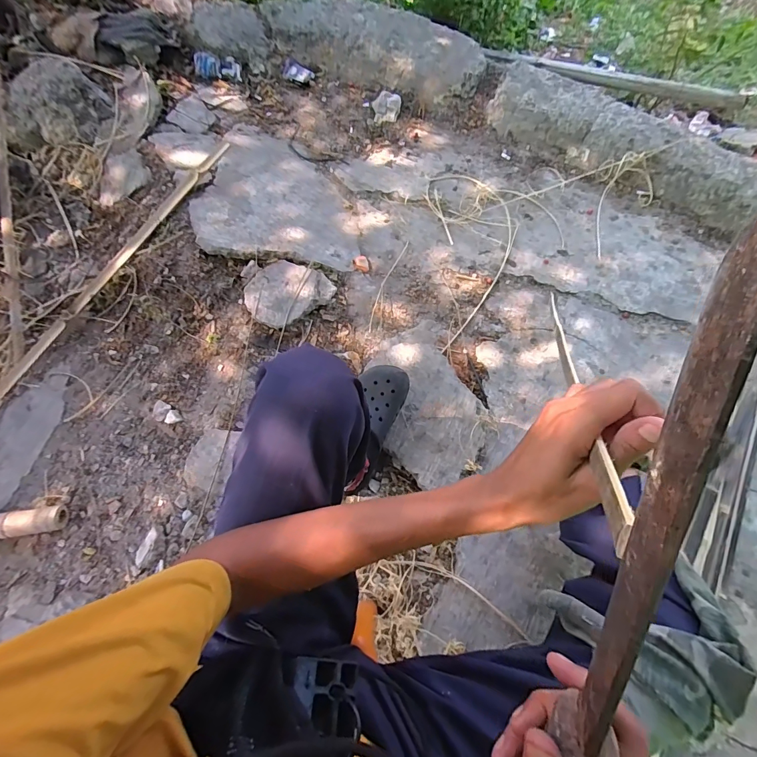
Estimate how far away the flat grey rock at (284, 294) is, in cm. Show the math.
Opposite edges: (249, 312), (322, 272)
Physical size ~ 22.0 cm
Size in pixels = sqrt((322 - 249)**2 + (312 - 272)**2) = 83 px
Focal length ~ 390 px
Distance = focal length * physical size / size in pixels = 390 * 22.0 / 83 = 103.4 cm
